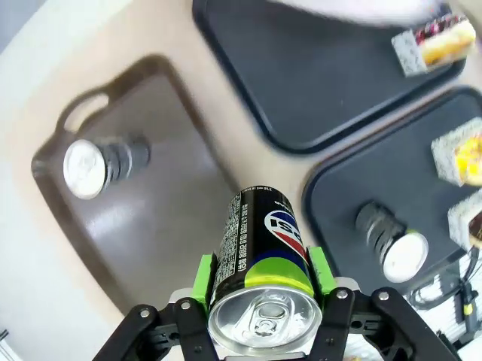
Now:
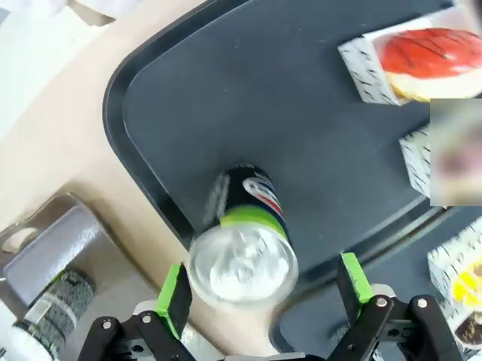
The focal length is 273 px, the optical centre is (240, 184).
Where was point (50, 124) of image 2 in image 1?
[144, 18]
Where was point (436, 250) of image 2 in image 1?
[437, 141]
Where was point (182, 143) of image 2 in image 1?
[246, 29]
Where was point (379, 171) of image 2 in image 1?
[381, 61]
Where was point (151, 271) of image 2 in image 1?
[207, 131]
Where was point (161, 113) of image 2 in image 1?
[233, 10]
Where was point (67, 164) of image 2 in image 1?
[152, 45]
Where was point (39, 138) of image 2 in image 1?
[131, 28]
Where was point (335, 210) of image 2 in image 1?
[352, 85]
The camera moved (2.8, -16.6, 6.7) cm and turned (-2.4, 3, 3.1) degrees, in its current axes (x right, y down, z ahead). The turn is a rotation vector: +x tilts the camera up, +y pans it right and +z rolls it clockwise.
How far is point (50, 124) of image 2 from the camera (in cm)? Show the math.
Same point in image 1: (144, 18)
Lens distortion: too large to triangulate
Estimated depth ≈ 21.5 cm
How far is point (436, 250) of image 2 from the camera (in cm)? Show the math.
Same point in image 1: (437, 141)
Lens distortion: too large to triangulate
Estimated depth ≈ 25.4 cm
